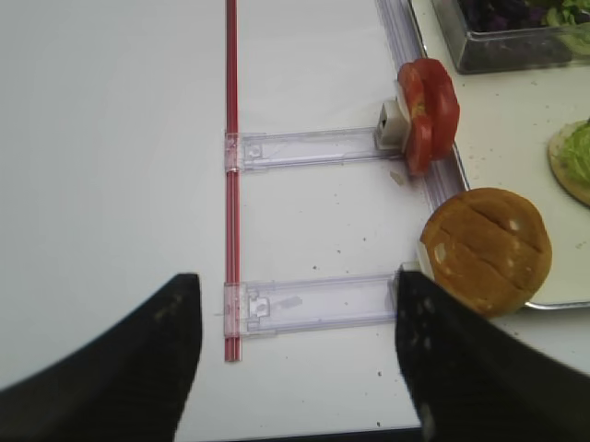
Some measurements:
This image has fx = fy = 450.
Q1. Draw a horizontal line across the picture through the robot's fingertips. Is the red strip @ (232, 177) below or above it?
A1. Above

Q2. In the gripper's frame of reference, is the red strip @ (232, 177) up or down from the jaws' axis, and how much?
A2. Down: 0.049 meters

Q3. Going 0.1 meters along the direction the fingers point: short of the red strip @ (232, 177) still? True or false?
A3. True

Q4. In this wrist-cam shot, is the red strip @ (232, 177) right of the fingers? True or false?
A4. False

